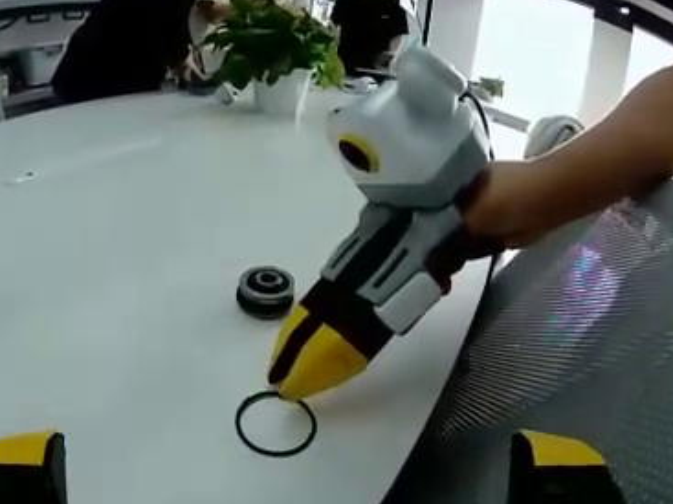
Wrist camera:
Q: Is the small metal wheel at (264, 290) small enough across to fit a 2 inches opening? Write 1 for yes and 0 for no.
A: 1
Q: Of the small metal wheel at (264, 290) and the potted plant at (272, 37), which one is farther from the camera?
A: The potted plant, by depth.
